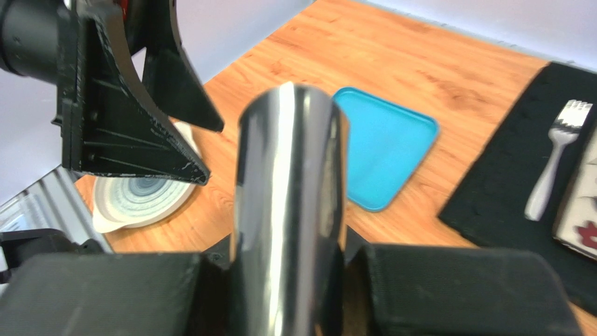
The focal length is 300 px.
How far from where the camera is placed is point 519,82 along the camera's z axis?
0.484 meters

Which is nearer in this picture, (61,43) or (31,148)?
(61,43)

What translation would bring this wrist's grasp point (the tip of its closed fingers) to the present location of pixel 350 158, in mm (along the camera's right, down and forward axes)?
(86, -29, 312)

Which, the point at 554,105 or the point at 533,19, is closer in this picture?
the point at 554,105

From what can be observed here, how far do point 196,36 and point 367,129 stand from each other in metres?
0.412

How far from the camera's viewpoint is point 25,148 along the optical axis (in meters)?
0.531

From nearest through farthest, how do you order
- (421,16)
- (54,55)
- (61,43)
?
1. (61,43)
2. (54,55)
3. (421,16)

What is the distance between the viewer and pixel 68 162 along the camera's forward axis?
178 millimetres

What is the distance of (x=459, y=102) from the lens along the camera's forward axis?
48.6 centimetres

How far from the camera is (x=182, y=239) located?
0.444m

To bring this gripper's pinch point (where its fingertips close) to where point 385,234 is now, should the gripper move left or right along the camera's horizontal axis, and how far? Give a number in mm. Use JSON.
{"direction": "right", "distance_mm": 119}

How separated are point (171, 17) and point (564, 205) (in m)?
0.456

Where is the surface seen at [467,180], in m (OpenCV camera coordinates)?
(0.232, 0.018, 0.401)

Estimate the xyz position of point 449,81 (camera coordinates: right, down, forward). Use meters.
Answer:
(0.266, -0.146, 0.514)

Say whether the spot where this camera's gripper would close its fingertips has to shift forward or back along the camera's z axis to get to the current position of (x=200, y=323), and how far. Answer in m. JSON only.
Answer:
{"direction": "back", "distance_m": 0.112}

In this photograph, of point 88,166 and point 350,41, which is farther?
point 350,41

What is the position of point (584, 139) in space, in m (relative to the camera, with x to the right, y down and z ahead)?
(0.387, -0.036, 0.398)

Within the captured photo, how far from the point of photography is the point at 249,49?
2.208ft

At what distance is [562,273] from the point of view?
0.320 meters

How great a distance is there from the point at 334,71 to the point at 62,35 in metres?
0.488

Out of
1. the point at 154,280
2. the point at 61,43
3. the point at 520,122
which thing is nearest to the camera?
the point at 154,280

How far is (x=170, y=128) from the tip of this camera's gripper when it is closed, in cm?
9.8

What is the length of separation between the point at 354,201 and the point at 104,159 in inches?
12.28

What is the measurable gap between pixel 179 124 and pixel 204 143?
5.4 cm

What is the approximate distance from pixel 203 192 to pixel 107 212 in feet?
0.514

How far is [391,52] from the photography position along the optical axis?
58.2cm

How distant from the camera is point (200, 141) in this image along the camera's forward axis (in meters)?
0.546
